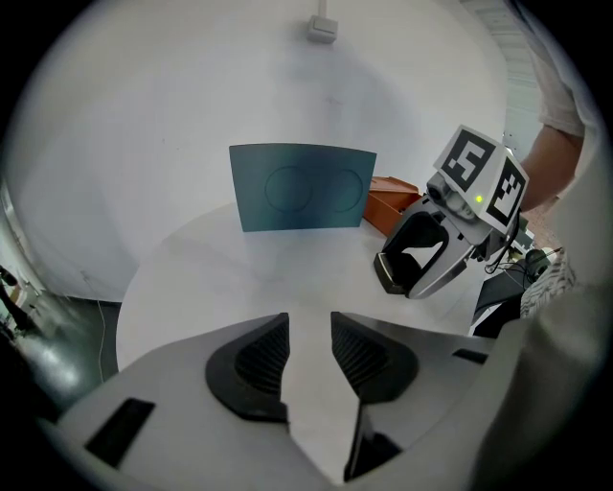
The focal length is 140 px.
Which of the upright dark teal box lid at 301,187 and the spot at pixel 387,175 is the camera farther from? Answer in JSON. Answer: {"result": "spot at pixel 387,175"}
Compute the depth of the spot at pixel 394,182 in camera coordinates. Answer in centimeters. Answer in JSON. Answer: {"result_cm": 43.4}
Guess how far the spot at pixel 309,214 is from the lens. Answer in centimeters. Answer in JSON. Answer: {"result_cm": 26.3}
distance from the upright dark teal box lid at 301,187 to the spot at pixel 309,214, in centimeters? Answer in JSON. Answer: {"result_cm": 5.3}
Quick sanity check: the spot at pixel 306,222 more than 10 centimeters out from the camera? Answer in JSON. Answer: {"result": true}
